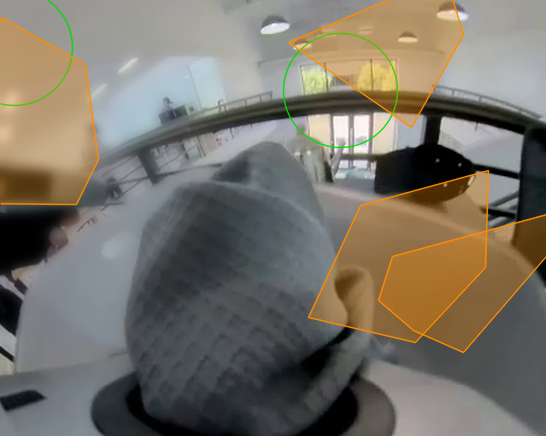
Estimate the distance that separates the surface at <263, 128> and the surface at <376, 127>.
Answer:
380.1 cm
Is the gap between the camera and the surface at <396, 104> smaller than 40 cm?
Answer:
Nope
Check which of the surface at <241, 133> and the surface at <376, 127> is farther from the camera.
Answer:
The surface at <376, 127>
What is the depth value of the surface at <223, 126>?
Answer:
78.9 cm
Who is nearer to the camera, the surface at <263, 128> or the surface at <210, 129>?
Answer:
The surface at <210, 129>
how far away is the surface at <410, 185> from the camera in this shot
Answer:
54.1 cm
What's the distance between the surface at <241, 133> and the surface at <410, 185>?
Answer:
547.2 cm
